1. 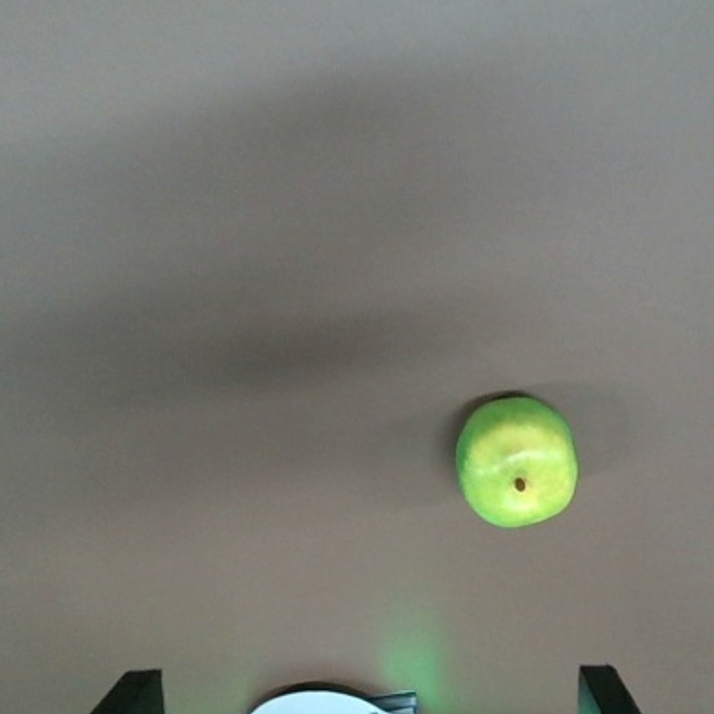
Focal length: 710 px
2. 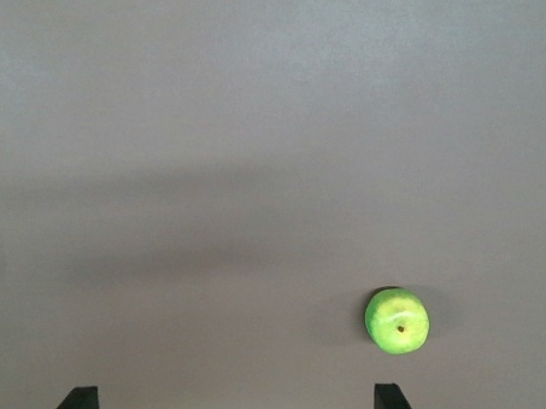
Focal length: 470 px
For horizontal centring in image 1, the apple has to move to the left.
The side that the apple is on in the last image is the right.
